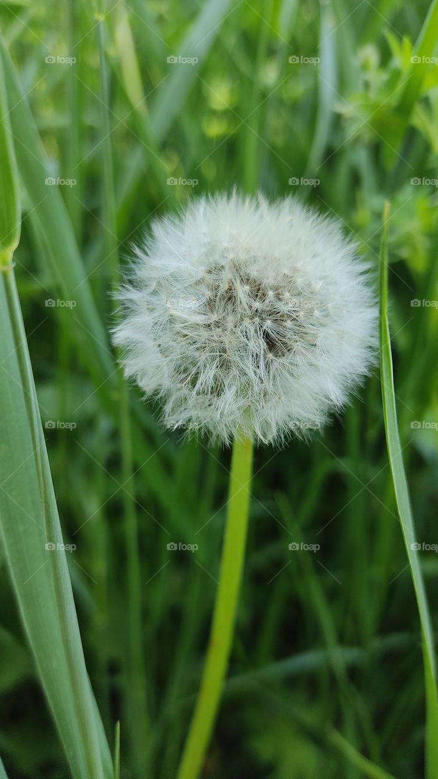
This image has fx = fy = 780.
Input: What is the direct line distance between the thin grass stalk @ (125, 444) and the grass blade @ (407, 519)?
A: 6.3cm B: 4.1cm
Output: A: 6.3cm
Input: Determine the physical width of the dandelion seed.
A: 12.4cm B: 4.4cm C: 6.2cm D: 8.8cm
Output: B: 4.4cm
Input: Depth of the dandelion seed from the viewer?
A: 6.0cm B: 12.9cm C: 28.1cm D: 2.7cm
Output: B: 12.9cm
